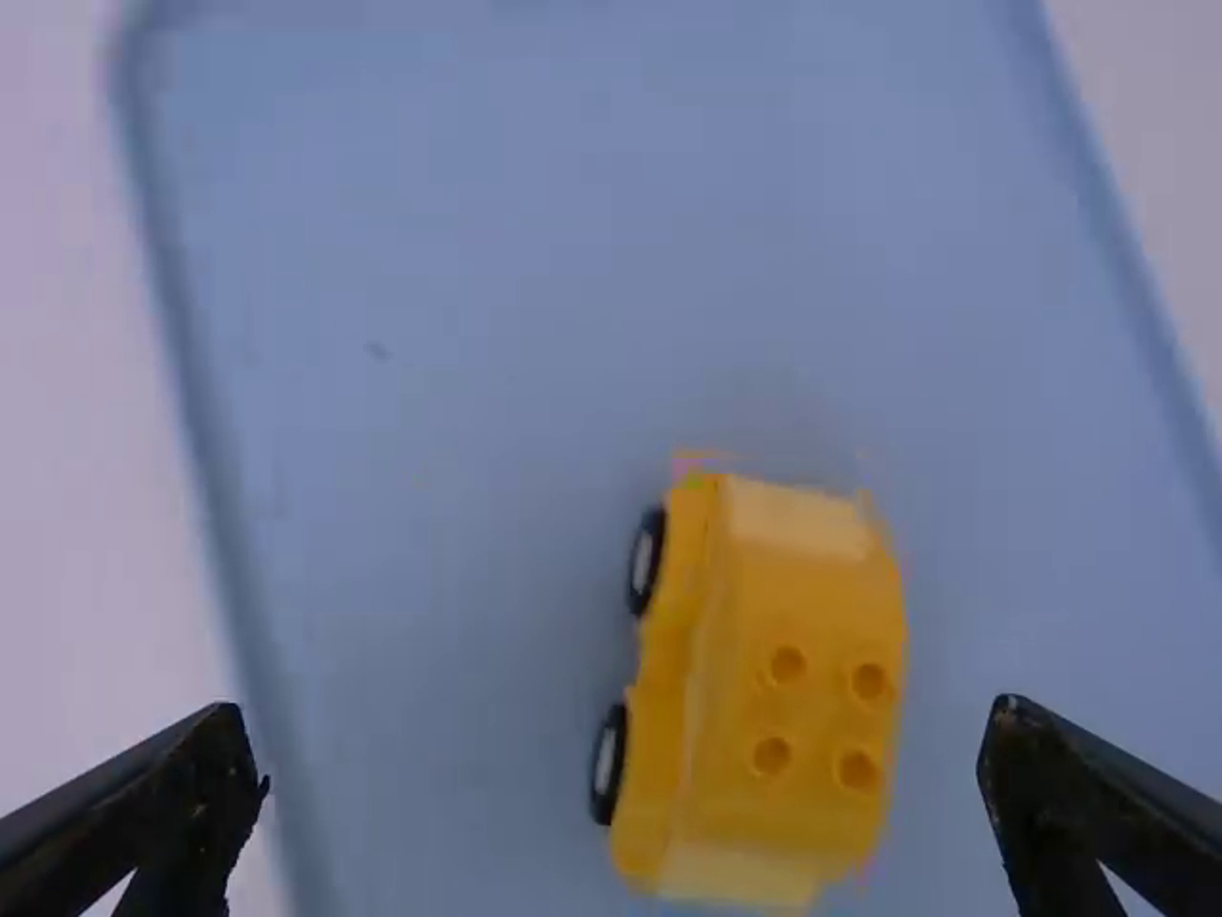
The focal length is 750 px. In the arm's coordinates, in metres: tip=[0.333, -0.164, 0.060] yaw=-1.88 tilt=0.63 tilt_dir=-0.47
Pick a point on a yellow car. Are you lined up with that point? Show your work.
Yellow car: pixel (764, 690)
Going straight down, the gripper lands at: (574, 670)
Error right in the picture ≈ 0.029 m
Error up in the picture ≈ 0.002 m
Picture right, in the arm's axes = (cos(yaw), sin(yaw)) = (cos(-1.88), sin(-1.88)) = (-0.304, -0.953)
Picture up, in the arm's axes = (-sin(yaw), cos(yaw)) = (0.953, -0.304)
Move = error right × picture right + error up × picture up = 0.029 × (-0.304, -0.953) + 0.002 × (0.953, -0.304) = (-0.007, -0.028) m
New position = tip + move = (0.333, -0.164) + (-0.007, -0.028) = (0.326, -0.192) m
Distance to move = √((-0.007)² + (-0.028)²) = 0.029 m
Lined up (within 0.02 m)? 0.029 ≥ 0.02, so no
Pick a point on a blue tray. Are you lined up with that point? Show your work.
Blue tray: pixel (461, 251)
Going straight down, the gripper lands at: (574, 670)
Error right in the picture ≈ -0.031 m
Error up in the picture ≈ 0.111 m
Picture right, in the arm's axes = (cos(yaw), sin(yaw)) = (cos(-1.88), sin(-1.88)) = (-0.304, -0.953)
Picture up, in the arm's axes = (-sin(yaw), cos(yaw)) = (0.953, -0.304)
Move = error right × picture right + error up × picture up = -0.031 × (-0.304, -0.953) + 0.111 × (0.953, -0.304) = (0.115, -0.004) m
New position = tip + move = (0.333, -0.164) + (0.115, -0.004) = (0.448, -0.168) m
Distance to move = √(0.115² + (-0.004)²) = 0.115 m
Lined up (within 0.02 m)? 0.115 ≥ 0.02, so no
